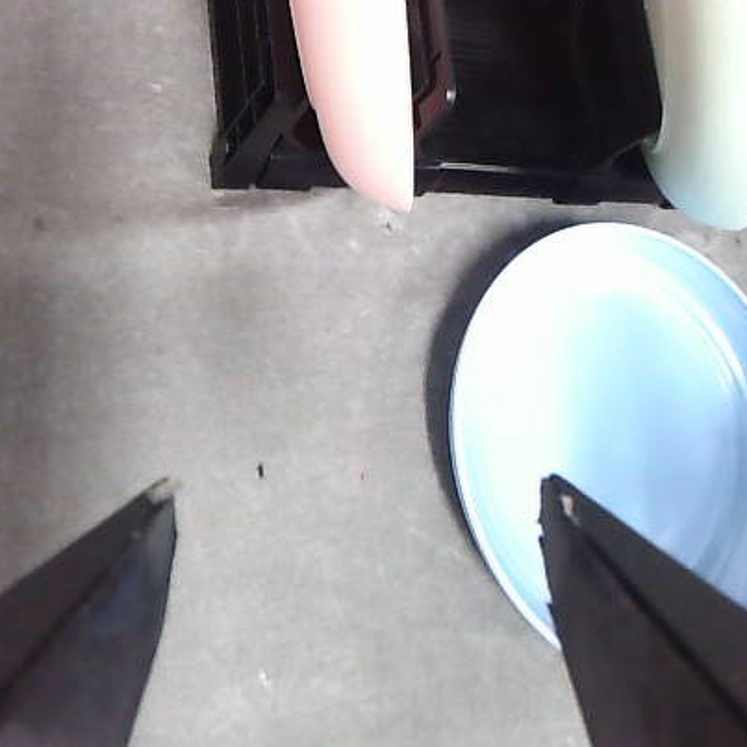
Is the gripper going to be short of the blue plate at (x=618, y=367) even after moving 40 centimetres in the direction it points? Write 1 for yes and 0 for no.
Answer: 0
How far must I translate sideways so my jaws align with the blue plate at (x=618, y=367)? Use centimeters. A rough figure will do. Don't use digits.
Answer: right: thirteen centimetres
